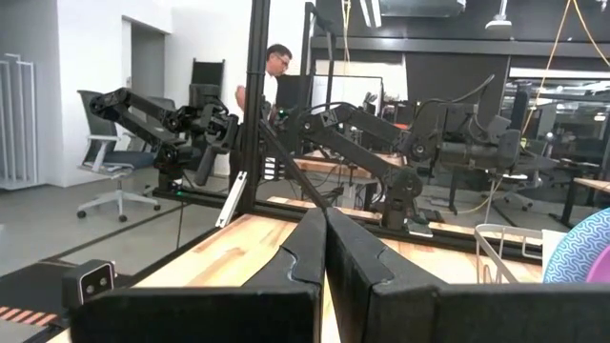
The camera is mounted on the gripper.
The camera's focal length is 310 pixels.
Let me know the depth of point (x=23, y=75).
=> 3.24 meters
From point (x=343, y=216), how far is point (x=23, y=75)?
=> 4.43 meters
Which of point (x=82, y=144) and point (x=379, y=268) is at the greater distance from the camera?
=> Point (x=82, y=144)
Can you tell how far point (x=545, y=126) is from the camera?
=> 3.45 meters
